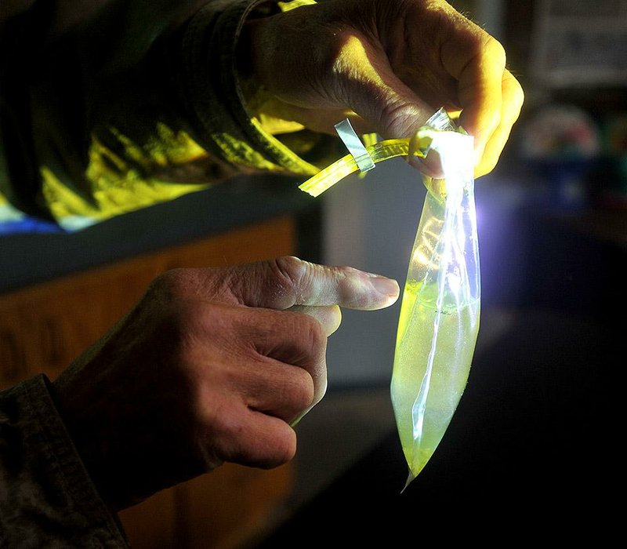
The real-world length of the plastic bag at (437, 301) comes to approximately 17.5 cm.
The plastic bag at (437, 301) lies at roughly 45.4 cm from the camera.
